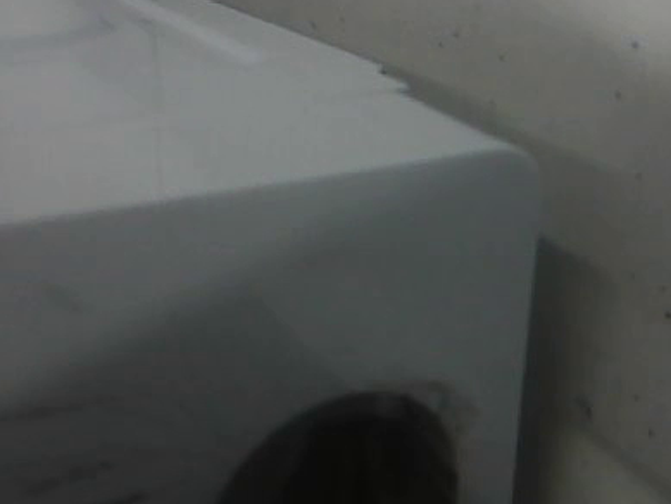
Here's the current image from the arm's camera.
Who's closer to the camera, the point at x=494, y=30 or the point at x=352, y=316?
the point at x=352, y=316
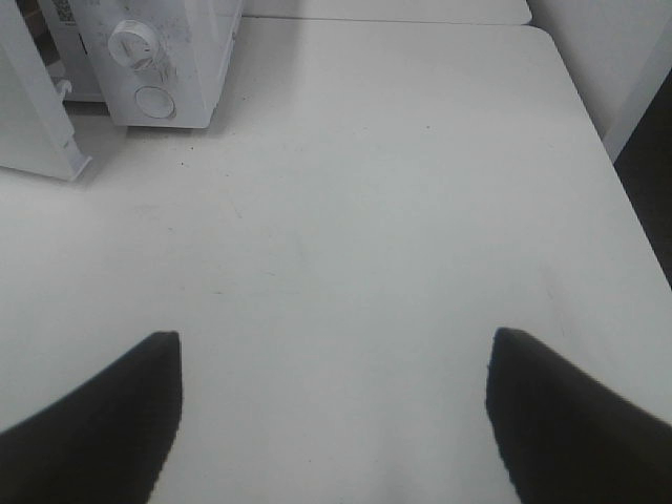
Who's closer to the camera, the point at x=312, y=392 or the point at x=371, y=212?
the point at x=312, y=392
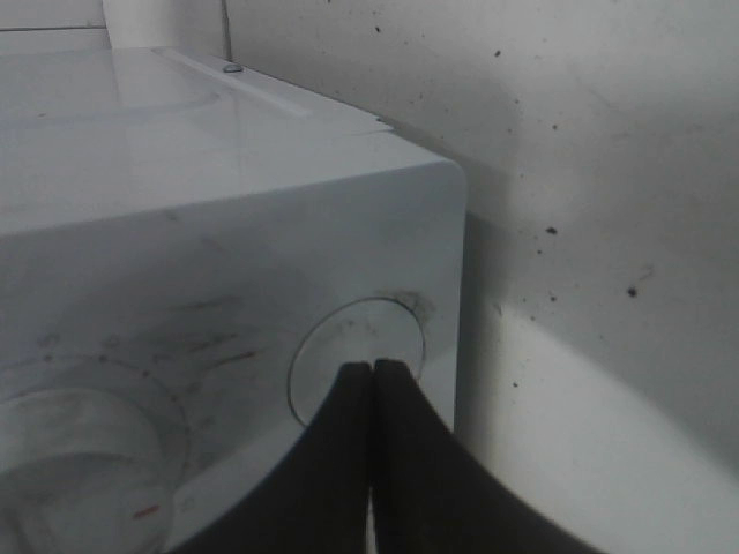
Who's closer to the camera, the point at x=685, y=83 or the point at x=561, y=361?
the point at x=685, y=83
